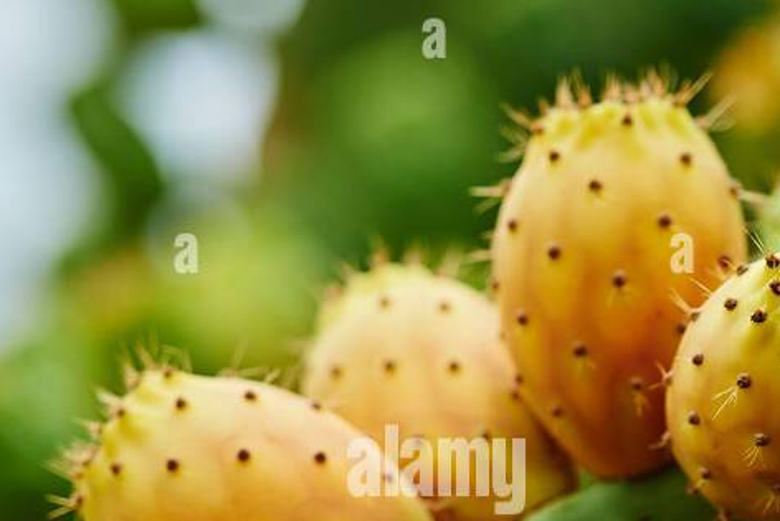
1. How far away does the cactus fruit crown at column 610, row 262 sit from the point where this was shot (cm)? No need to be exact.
60 centimetres
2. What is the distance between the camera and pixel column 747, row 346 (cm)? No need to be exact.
56 centimetres
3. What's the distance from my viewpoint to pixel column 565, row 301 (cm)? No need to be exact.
60 centimetres
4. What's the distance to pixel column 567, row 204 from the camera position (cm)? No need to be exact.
60 centimetres
